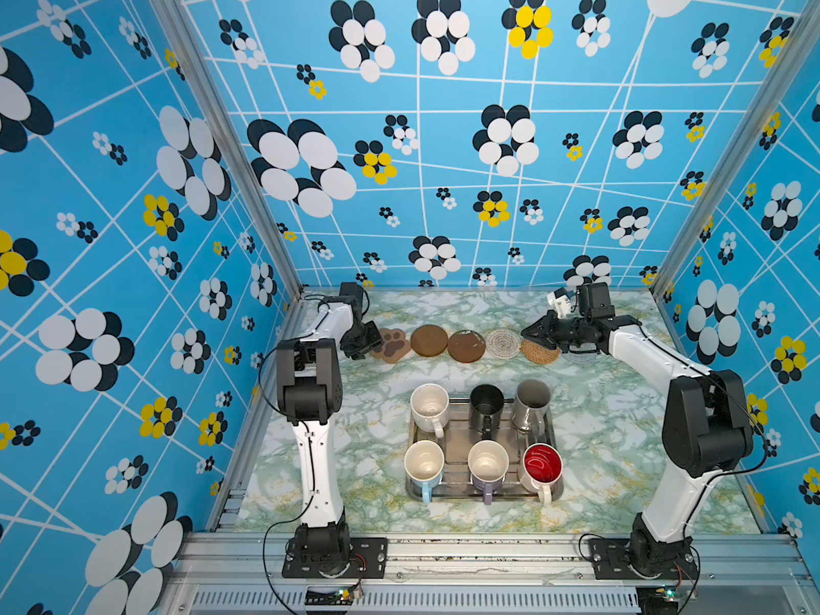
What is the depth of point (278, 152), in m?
0.919
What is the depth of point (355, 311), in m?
0.829
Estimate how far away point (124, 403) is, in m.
0.634
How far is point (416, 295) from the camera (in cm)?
122.4
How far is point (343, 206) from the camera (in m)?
1.049
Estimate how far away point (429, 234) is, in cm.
112.2
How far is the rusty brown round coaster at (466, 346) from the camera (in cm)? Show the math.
Edge pixels: (447, 346), (486, 346)
True span ≈ 11.0 cm
Span in pixels = 486 - 447 = 39 px
Focal length ≈ 380 px
Depth = focal length · true span / span in pixels = 380 · 11.0 / 39 = 107.2 cm
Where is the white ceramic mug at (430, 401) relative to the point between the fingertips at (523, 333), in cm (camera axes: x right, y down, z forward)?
-22.9, 16.7, 1.1
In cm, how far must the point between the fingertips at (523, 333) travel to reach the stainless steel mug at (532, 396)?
15.3
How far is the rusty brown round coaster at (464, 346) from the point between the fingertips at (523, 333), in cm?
21.4
